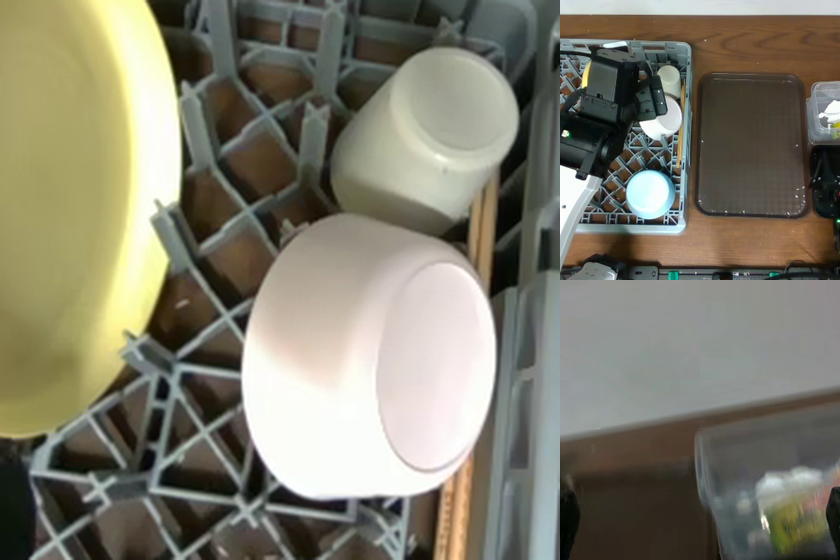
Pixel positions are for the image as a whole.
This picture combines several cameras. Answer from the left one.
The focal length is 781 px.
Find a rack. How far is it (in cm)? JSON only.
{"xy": [551, 32], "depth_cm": 36.3}
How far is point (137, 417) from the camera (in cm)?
36.3
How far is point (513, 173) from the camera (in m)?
0.385
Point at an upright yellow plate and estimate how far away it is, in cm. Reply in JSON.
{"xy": [13, 177], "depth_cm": 29.2}
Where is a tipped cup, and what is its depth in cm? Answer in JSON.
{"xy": [370, 355], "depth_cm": 27.1}
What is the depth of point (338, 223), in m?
0.320
